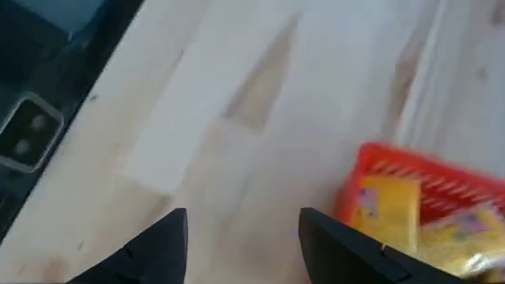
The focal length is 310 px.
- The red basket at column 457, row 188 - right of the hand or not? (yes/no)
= Yes.
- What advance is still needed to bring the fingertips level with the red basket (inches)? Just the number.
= 2.5
